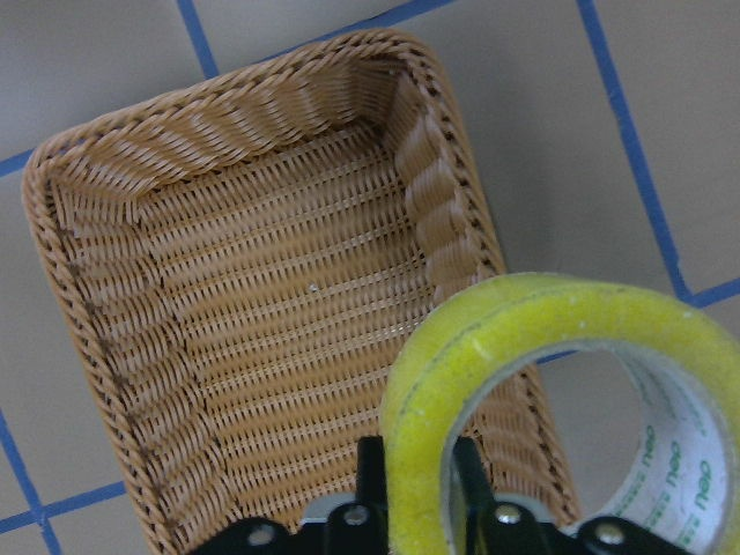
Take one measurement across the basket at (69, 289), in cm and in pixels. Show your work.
Actual size ≈ 22.9 cm
Edges: (84, 360), (488, 218)
Apparent size = √((488 − 84)² + (360 − 218)²) = 428 px
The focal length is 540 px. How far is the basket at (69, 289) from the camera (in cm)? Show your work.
Depth = focal length × actual size / apparent size = 540 × 22.9 / 428 = 28.9 cm
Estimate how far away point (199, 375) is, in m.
0.353
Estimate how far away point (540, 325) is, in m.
0.141
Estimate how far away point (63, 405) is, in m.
0.374
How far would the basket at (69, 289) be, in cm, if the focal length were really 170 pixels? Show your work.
Depth = focal length × actual size / apparent size = 170 × 22.9 / 428 = 9.1 cm
